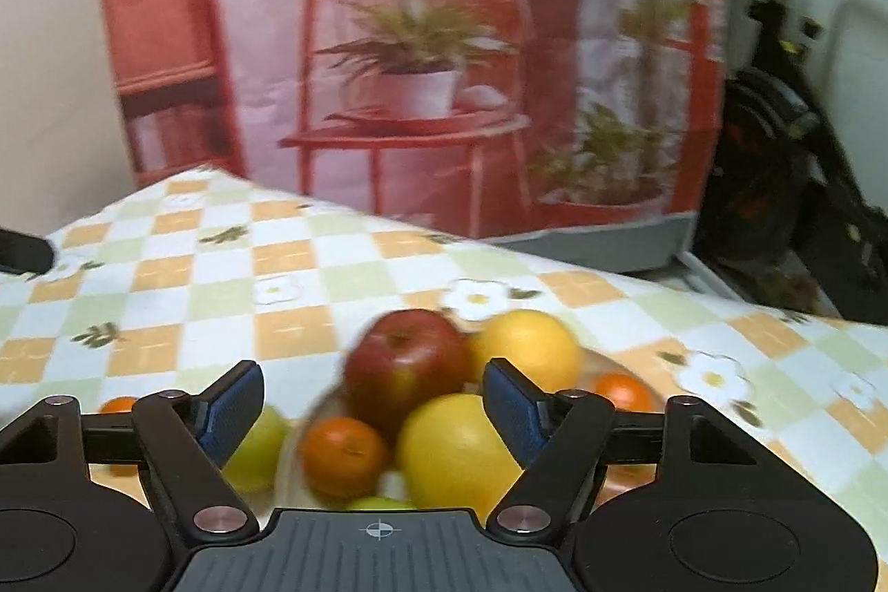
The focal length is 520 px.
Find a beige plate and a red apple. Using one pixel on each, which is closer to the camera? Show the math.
Beige plate: at (291, 492), depth ≈ 20.6 cm
Red apple: at (410, 358), depth ≈ 22.9 cm
Depths: 20.6 < 22.9
Answer: beige plate
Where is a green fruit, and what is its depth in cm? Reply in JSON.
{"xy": [253, 464], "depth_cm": 21.3}
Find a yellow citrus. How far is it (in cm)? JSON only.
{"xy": [529, 339], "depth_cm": 23.8}
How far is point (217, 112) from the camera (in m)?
0.827
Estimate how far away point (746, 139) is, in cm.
94.9
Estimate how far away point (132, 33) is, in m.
0.737
